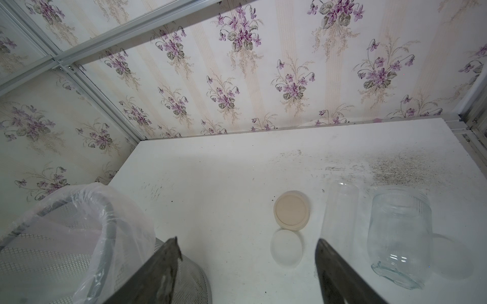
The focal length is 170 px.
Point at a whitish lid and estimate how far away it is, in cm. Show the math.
Position in the image: (287, 247)
Edge pixels: (270, 247), (303, 249)
Apparent span = √((303 - 270)² + (249 - 247)²) = 33 px
True span ≈ 6.8 cm
Distance from the camera = focal length · true span / apparent span = 170 · 6.8 / 33 = 35.0 cm
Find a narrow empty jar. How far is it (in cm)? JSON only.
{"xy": [340, 218], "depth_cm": 36.8}
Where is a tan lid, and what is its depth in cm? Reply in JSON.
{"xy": [291, 212], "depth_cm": 39.9}
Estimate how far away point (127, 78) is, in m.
0.635
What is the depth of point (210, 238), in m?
0.426
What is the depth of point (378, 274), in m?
0.291
